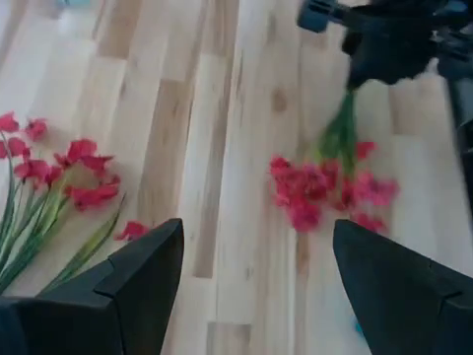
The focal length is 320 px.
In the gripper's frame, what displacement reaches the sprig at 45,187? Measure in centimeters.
18.9 centimeters left, then 5.4 centimeters down, then 18.4 centimeters forward.

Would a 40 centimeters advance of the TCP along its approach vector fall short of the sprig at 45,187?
Nope.

